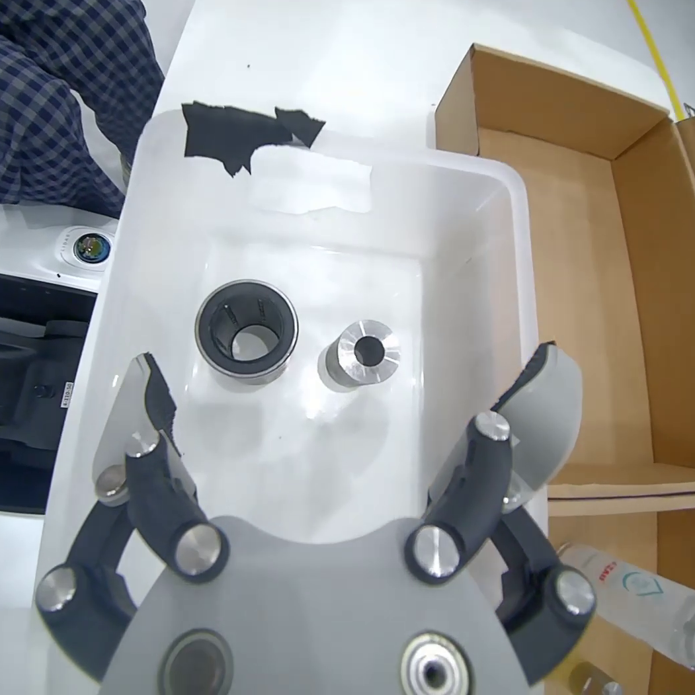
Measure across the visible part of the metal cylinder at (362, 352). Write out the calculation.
Physical size ~ 3.7 cm
Endpoints: (357, 321), (367, 384)
Size in the image = sqrt((367 - 357)**2 + (384 - 321)**2) = 64 px
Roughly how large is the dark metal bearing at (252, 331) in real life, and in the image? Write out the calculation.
Physical size ~ 5.1 cm
Endpoints: (201, 306), (292, 352)
Size in the image = sqrt((292 - 201)**2 + (352 - 306)**2) = 102 px
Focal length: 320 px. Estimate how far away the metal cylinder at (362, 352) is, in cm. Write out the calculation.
Depth = focal length * physical size / size in the image = 320 * 3.7 / 64 = 18.5 cm
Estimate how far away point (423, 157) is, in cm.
16.3
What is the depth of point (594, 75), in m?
0.342
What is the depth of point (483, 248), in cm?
18.5
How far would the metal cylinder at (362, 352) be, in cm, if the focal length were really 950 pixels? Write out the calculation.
Depth = focal length * physical size / size in the image = 950 * 3.7 / 64 = 54.9 cm
